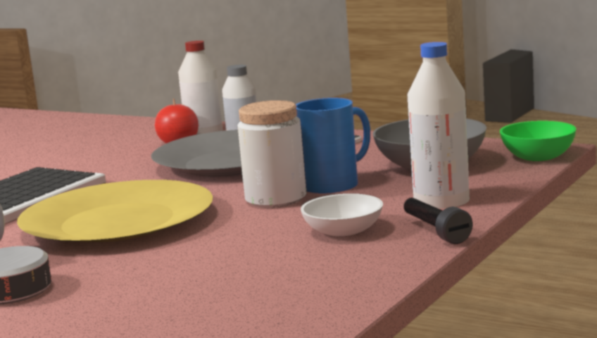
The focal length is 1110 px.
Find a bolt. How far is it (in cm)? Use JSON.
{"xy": [444, 221], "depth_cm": 115.8}
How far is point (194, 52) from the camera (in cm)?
172.5
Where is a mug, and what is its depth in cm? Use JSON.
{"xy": [331, 144], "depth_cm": 137.5}
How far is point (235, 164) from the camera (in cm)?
155.0
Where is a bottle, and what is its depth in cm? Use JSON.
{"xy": [200, 87], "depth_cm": 172.3}
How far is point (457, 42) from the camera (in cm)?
425.9
